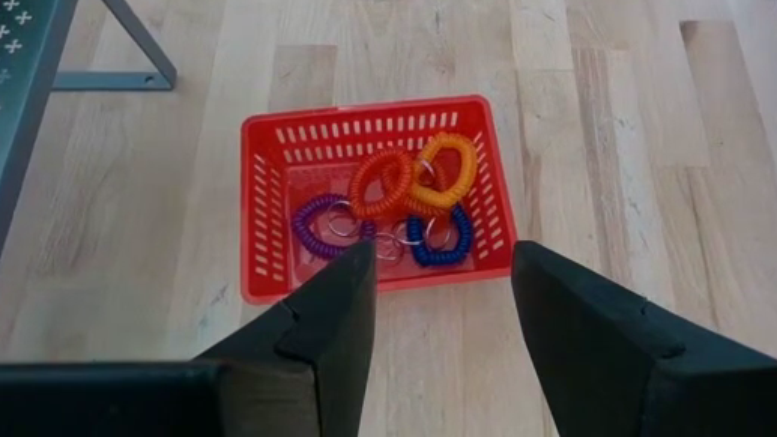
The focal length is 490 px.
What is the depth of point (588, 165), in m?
0.353
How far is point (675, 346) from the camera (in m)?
0.060
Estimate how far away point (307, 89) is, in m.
0.371
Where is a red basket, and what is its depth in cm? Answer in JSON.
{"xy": [305, 146], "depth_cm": 32.4}
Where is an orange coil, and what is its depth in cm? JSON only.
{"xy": [393, 156], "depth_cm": 33.0}
